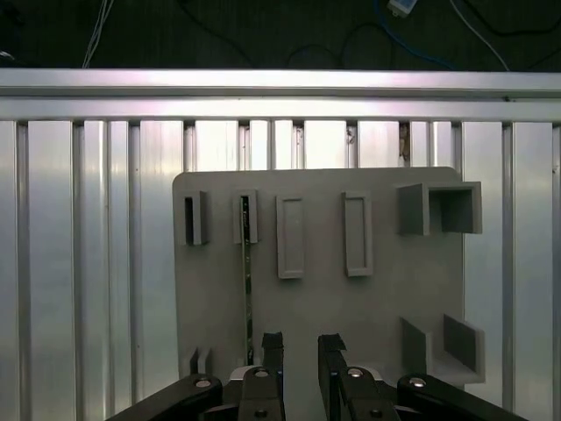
> Estimate depth: pixel (221, 231). (in centimeters) Round it. Answer in a sentence.
The photo places pixel (221, 231) at a depth of 24 cm.
> Camera distance of pixel (404, 49)? (in centimeters) Round it. Answer in a sentence.
Relative to the camera, pixel (404, 49) sits at a depth of 110 cm.
> how far away is pixel (450, 150) from the camera in this shot
(in centimeters) Round it. Answer in a sentence.
Along the camera's viewing axis, pixel (450, 150) is 26 cm out.
